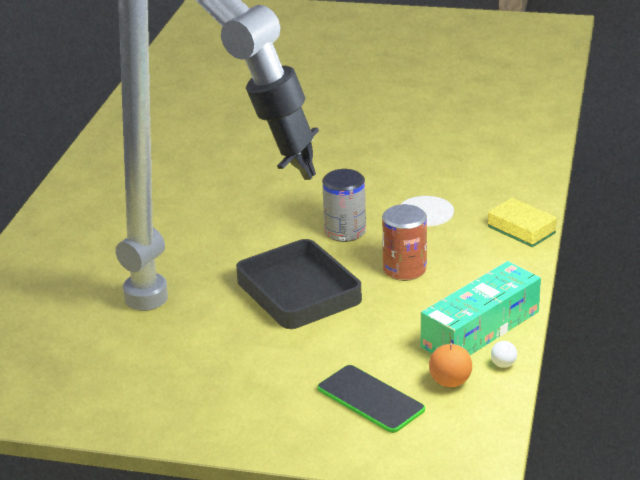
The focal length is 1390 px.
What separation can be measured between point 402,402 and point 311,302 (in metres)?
0.304

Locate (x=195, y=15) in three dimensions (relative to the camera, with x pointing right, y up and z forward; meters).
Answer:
(-0.297, 0.536, 3.320)

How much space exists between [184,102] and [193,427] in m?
1.068

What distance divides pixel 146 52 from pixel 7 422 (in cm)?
58.1

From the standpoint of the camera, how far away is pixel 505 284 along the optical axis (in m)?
2.186

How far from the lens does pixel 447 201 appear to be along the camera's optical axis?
253.4cm

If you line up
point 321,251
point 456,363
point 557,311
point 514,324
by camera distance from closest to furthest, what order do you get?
point 456,363 → point 514,324 → point 321,251 → point 557,311

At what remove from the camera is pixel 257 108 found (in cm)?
188.7

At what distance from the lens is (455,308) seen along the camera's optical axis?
2.135 metres

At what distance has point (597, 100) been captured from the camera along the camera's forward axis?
4287mm

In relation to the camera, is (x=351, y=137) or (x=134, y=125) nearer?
(x=134, y=125)

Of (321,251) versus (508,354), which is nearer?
(508,354)

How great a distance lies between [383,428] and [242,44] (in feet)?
1.928

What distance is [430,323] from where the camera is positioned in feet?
6.969

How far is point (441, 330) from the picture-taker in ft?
6.924

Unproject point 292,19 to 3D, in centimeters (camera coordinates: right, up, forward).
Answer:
(-6.5, 51.9, 327.9)

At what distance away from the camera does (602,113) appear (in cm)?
421.2
